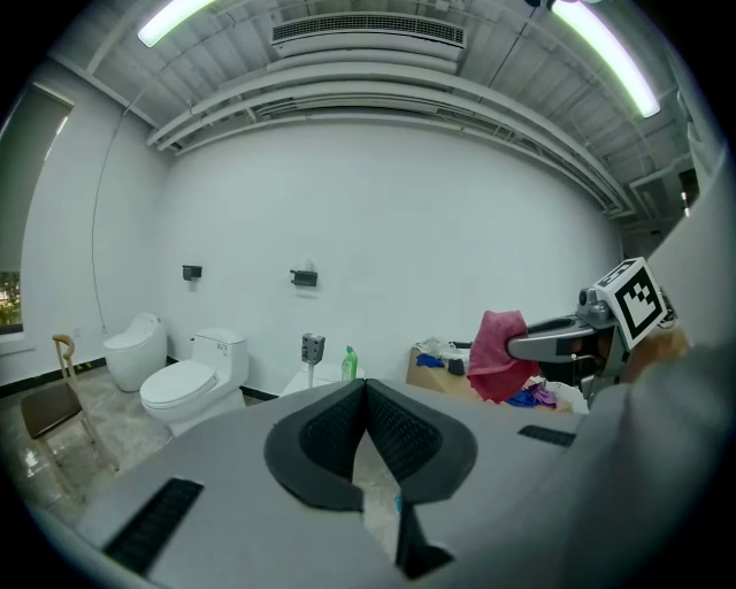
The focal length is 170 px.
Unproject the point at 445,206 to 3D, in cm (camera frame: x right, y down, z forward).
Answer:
(59.8, -67.5, 117.2)

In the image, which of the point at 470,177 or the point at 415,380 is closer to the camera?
the point at 415,380

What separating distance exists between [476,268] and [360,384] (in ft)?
4.553

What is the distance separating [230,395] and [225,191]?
5.597ft

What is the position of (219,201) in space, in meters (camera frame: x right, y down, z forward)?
(-1.364, -0.861, 1.196)

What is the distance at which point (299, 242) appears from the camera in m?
1.189

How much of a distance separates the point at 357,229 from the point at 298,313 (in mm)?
732

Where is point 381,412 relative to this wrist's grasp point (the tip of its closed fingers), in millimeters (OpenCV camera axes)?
(0, 11, -25)

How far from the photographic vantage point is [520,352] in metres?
0.158

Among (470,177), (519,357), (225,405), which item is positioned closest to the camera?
(519,357)

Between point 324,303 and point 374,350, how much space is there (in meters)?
0.482

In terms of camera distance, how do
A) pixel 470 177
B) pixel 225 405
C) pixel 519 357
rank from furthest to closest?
pixel 470 177, pixel 225 405, pixel 519 357

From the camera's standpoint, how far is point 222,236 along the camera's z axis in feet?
3.941

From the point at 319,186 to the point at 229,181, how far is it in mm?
949

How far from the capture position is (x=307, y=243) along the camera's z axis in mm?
1187

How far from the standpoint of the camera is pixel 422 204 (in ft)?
3.846

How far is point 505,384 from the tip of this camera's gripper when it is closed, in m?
0.190

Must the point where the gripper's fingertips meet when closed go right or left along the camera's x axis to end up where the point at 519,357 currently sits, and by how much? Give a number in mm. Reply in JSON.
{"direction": "right", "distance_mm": 171}

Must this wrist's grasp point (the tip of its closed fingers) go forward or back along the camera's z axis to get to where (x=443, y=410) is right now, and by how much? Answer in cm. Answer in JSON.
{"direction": "back", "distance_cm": 4.6}

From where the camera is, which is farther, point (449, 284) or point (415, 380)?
point (449, 284)

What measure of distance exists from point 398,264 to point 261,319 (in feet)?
3.610

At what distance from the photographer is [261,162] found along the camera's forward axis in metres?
1.186

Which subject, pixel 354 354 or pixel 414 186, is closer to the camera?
pixel 354 354

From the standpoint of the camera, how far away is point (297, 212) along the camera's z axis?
3.887 feet

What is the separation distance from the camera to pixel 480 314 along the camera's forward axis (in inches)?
46.88

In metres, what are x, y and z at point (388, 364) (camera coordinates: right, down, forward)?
(0.152, 0.499, 1.196)

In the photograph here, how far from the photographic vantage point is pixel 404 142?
116.8cm
